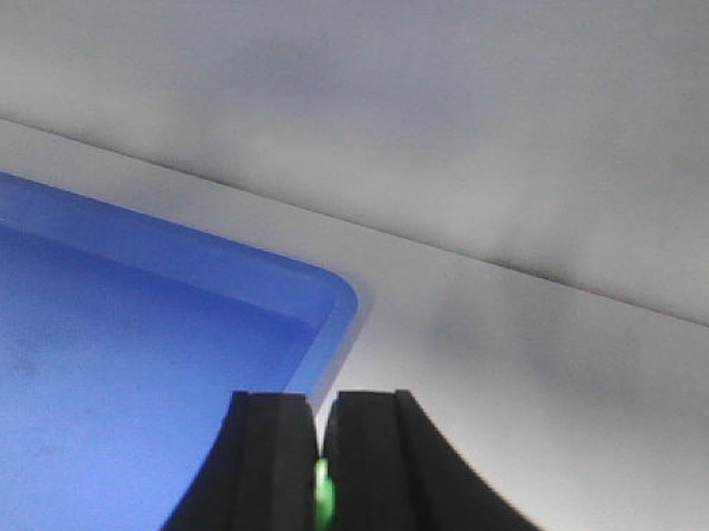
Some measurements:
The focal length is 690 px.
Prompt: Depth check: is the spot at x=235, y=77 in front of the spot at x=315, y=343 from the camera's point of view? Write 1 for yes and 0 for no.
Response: 0

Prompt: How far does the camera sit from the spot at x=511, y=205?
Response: The camera depth at the spot at x=511, y=205 is 541 mm.

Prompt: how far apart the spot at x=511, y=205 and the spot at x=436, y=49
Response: The actual distance between the spot at x=511, y=205 and the spot at x=436, y=49 is close to 131 mm.

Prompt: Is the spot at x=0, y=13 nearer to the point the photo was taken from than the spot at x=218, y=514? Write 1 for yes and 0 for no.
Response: 0

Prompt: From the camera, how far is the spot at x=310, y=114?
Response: The camera sees the spot at x=310, y=114 at a depth of 558 mm.

